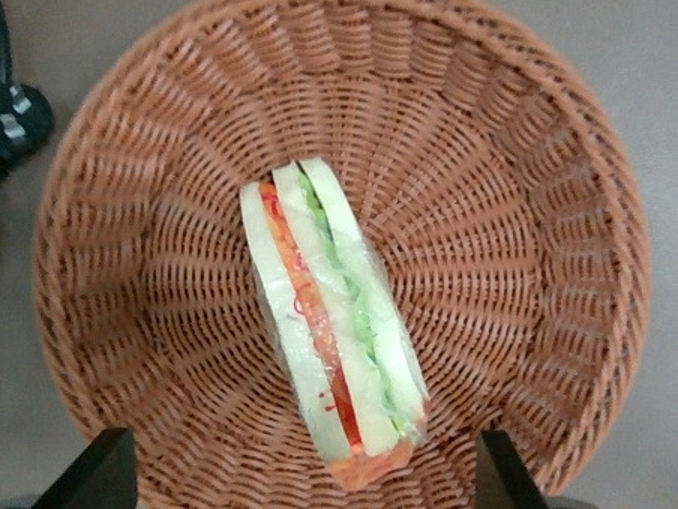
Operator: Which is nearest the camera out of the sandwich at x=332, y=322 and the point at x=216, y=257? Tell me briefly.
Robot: The sandwich at x=332, y=322, it seems.
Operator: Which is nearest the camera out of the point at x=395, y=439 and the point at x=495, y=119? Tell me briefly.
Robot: The point at x=395, y=439, it seems.
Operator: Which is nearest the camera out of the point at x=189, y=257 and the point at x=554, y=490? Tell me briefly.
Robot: The point at x=554, y=490, it seems.
